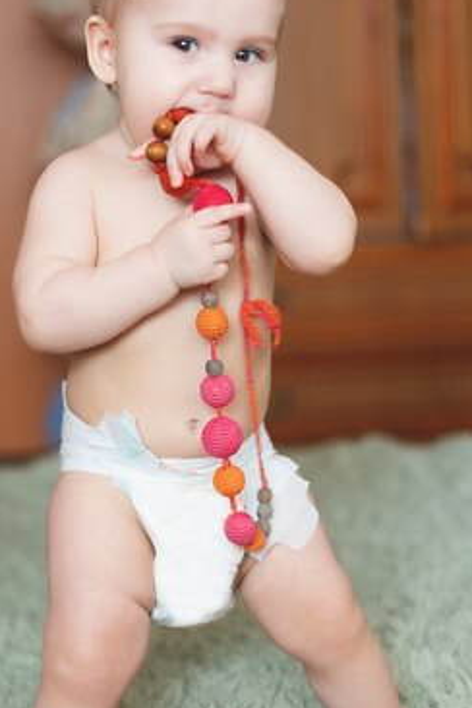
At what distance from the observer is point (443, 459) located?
191 centimetres

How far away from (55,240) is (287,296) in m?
1.31

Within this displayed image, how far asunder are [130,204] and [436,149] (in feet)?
4.47

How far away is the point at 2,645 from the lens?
4.14 feet

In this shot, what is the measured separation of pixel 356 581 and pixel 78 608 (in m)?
0.55

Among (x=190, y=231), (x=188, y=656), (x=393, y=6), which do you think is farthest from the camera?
(x=393, y=6)

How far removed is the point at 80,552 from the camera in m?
0.92

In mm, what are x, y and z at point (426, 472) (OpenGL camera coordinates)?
(255, -159, -1852)

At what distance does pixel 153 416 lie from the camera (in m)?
0.96

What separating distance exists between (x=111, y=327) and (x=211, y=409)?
10 centimetres

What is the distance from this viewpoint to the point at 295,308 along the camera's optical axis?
7.35 feet

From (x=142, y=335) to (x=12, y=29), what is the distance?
69.1 inches

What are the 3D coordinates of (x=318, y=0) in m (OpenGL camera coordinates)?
(0.13, 0.56, -2.19)

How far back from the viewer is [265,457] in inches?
39.8

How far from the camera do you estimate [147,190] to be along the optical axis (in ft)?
3.21

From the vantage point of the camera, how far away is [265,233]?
39.8 inches

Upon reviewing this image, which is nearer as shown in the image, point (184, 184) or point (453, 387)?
point (184, 184)

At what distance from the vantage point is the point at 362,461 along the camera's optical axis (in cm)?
193

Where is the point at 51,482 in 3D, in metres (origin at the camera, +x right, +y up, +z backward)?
(-0.27, -0.19, -1.98)

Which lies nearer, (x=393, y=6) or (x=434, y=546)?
(x=434, y=546)

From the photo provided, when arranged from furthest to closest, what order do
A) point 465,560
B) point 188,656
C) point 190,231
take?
point 465,560, point 188,656, point 190,231

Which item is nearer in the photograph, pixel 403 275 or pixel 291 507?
pixel 291 507

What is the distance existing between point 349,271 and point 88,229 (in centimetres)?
132
